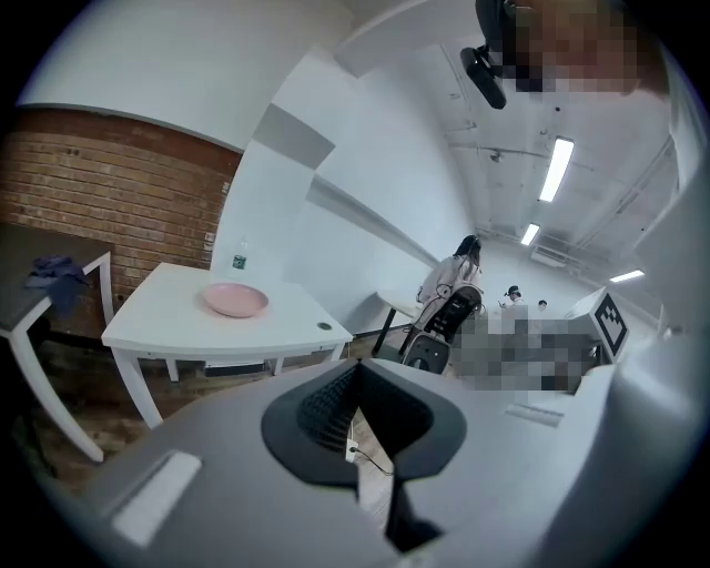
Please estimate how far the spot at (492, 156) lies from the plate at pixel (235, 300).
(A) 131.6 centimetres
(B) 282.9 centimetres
B
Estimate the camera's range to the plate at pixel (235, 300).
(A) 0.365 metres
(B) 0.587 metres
B
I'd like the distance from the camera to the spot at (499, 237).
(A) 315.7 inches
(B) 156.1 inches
B
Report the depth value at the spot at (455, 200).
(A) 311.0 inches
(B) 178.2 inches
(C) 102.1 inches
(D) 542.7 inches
C
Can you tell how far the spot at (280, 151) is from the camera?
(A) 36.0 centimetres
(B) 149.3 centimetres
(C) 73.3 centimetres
C
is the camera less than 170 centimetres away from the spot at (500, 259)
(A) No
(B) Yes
A
